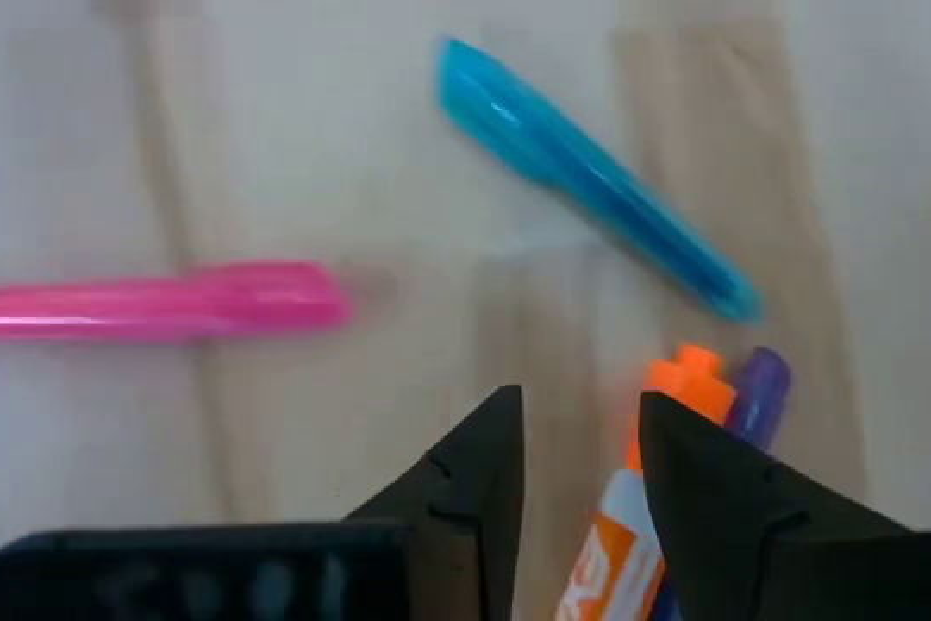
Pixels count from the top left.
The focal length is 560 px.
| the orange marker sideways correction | Right 0.7 centimeters |
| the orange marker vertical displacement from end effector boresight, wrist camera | Down 3.6 centimeters |
